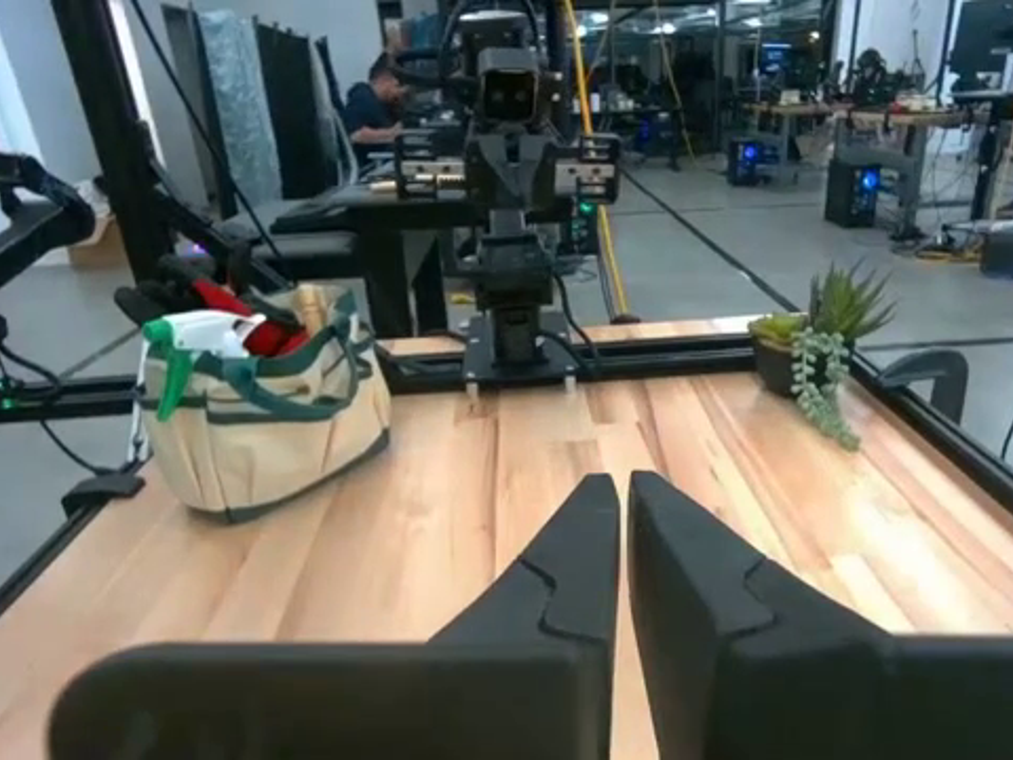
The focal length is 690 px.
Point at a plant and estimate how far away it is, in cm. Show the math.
Location: (847, 313)
Opposite edges: (851, 267), (851, 345)
Apparent span = 345 - 267 = 78 px
Real span: about 7.9 cm
Distance = focal length * real span / apparent span = 690 * 7.9 / 78 = 69.9 cm
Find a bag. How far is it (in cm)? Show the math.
Location: (279, 421)
Opposite edges: (155, 456), (374, 357)
Apparent span = sqrt((374 - 155)^2 + (456 - 357)^2) = 240 px
Real span: about 18.2 cm
Distance = focal length * real span / apparent span = 690 * 18.2 / 240 = 52.3 cm
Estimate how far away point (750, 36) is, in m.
5.954
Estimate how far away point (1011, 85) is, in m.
3.981
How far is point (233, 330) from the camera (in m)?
0.512
